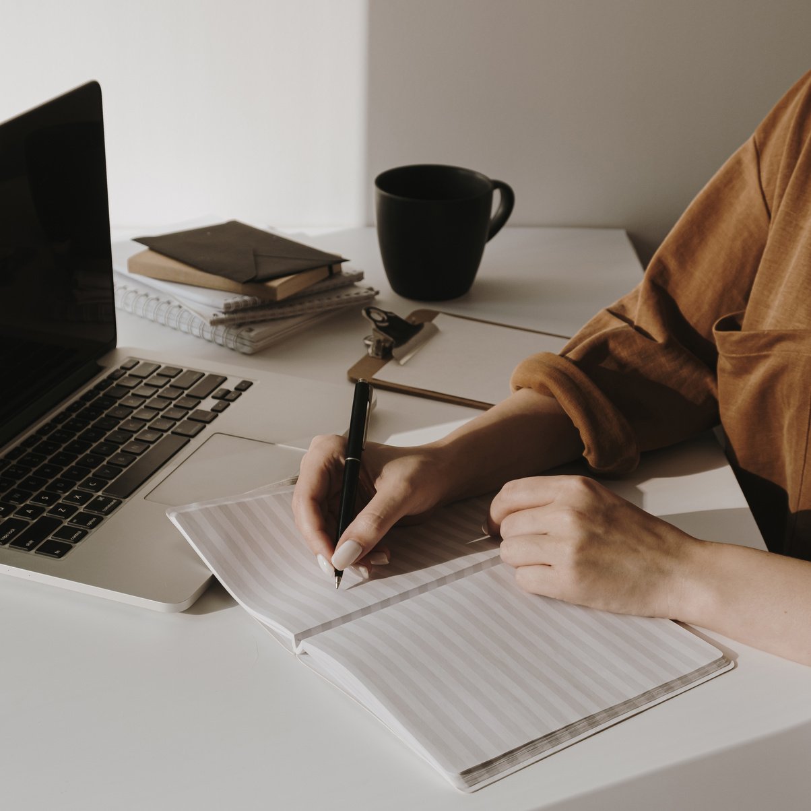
The clipboard at x=446, y=355 appears at a camera distance of 1.02 m.
As far as I can tell, the keyboard key at x=146, y=465 is 0.83 m from the camera.
The black pen at x=353, y=459 and the open notebook at x=448, y=636 are 0.13 m apart.
The z-distance from the camera to the open notebook at x=448, y=636 is 0.71 m.
From the viewpoint of this photo, point x=584, y=447 is 0.88 m away.
In this photo, of point x=137, y=409 and the black ceramic mug at x=436, y=227, the one closer to the camera is point x=137, y=409.
